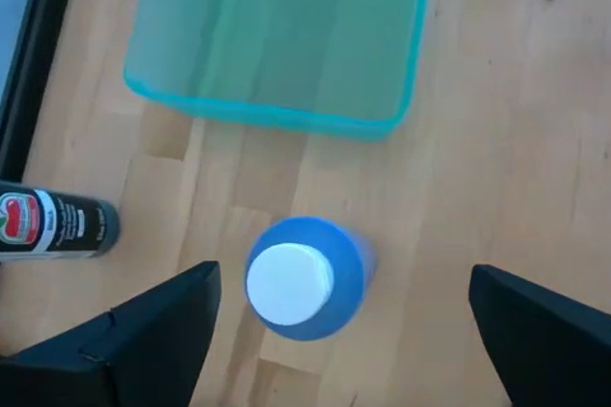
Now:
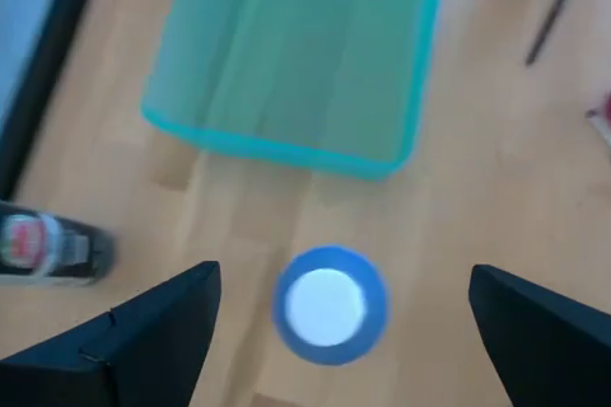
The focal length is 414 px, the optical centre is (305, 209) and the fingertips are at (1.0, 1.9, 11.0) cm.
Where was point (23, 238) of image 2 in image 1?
[17, 216]
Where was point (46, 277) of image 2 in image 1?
[47, 252]
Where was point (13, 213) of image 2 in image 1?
[5, 191]
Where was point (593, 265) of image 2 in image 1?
out of view
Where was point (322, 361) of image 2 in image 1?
[302, 338]
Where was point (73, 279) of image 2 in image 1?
[75, 252]
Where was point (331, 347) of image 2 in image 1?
[298, 326]
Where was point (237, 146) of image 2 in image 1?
[230, 113]
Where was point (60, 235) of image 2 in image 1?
[55, 211]
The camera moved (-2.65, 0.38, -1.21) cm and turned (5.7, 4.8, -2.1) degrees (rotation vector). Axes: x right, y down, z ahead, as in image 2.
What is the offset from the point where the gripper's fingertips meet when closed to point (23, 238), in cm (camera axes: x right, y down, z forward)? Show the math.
Same point in image 1: (17, 216)
Lens distortion: small
With the camera's turn undone = (17, 216) rotated by (-5.7, -4.8, 2.1) degrees = (-40, 247)
Parallax in x = -40 − 23 = -63 px
Pixels from centre = -40 − 305 = -345 px
Depth = (focal length × move right − pixels from centre × move ahead) / parallax = (414 × (-2.65) − (-345) × (-1.21)) / (-63) = (-1097.1 − 417.45) / (-63) = -1514.55 / (-63) = 24.0 cm
Right of the camera ≈ -16.5 cm
Down from the camera ≈ 1.7 cm
From the fingertips = (right, down, depth) − fingertips = (-16.5, 1.7, 24.0) − (1.0, 1.9, 11.0) = (-17.5, -0.2, 13.0) cm
Is that point where the fingertips would close? no
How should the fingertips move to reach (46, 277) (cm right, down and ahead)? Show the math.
Same point in image 1: (47, 252)
Lens distortion: small
With the camera's turn undone = (47, 252) rotated by (-5.7, -4.8, 2.1) degrees = (-11, 287)
Parallax in x = -11 − 46 = -57 px
Pixels from centre = -11 − 305 = -316 px
Depth = (focal length × move right − pixels from centre × move ahead) / parallax = (414 × (-2.65) − (-316) × (-1.21)) / (-57) = (-1097.1 − 382.36) / (-57) = -1479.46 / (-57) = 26.0 cm
Right of the camera ≈ -16.5 cm
Down from the camera ≈ 4.4 cm
From the fingertips = (right, down, depth) − fingertips = (-16.5, 4.4, 26.0) − (1.0, 1.9, 11.0) = (-17.5, 2.5, 15.0) cm
Is that point where the fingertips would close? no
